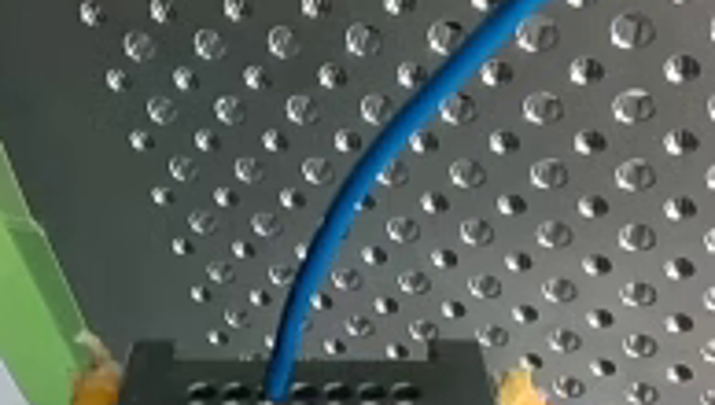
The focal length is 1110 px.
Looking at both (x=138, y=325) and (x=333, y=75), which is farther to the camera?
(x=138, y=325)

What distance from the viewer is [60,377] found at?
39.8 cm

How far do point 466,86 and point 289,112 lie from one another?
1.88 inches

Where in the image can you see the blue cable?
(436, 86)

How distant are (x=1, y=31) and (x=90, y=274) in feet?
0.300

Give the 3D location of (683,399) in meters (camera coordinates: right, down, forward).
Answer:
(0.093, 0.056, 0.321)

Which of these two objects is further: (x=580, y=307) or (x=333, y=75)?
(x=580, y=307)

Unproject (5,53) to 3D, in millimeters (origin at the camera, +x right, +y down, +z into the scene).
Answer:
(-96, -41, 299)

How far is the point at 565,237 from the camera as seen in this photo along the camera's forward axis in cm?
29.3

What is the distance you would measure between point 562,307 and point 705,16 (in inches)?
3.81

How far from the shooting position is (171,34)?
0.280 m

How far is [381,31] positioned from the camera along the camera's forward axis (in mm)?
264

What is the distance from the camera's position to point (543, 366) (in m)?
0.327

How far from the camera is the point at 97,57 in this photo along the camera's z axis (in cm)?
29.1

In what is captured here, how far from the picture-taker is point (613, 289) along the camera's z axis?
299 mm

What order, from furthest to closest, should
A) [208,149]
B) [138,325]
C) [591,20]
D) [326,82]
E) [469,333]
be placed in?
[138,325] → [469,333] → [208,149] → [326,82] → [591,20]

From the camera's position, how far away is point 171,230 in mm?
329

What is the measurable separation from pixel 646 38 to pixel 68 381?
0.810 ft
